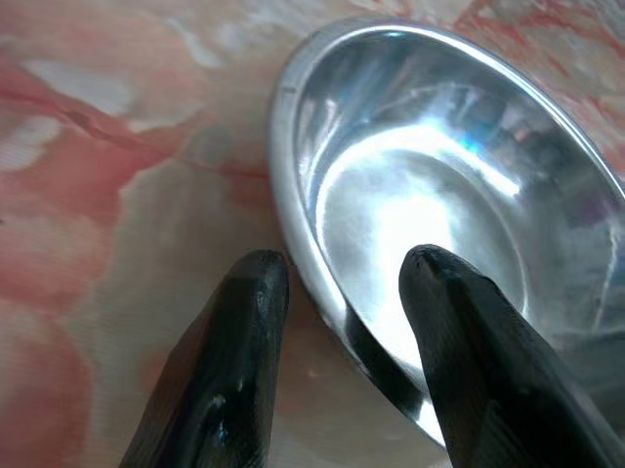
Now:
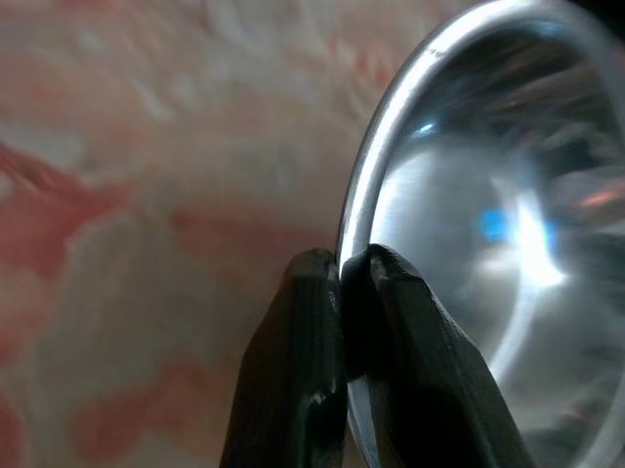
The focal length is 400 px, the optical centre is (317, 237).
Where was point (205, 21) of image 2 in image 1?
out of view
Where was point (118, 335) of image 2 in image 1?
[178, 285]
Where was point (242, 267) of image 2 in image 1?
hidden
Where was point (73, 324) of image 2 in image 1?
[133, 272]
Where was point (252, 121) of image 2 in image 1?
hidden
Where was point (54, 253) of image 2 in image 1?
[108, 200]
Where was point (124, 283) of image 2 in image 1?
[180, 232]
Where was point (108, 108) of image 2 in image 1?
[153, 53]
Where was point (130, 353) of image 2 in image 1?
[191, 303]
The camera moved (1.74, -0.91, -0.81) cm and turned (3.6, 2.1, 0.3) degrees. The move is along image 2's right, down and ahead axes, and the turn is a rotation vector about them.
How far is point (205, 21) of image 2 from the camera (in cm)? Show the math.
In image 1: out of view, so can't triangulate
Depth ≈ 23.4 cm
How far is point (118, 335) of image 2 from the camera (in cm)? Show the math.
In image 1: (178, 285)
Lens distortion: small
With the camera's turn undone = (178, 285) rotated by (-3.6, -2.1, -0.3) degrees = (160, 312)
Disparity in x = 160 - 118 = 42 px
Pixels from centre = 160 - 317 = -157 px
Depth = (focal length × move right - pixels from centre × move ahead) / disparity = (400 × 1.74 - (-157) × (-0.81)) / 42 = (696 - 127.17) / 42 = 568.83 / 42 = 13.5 cm
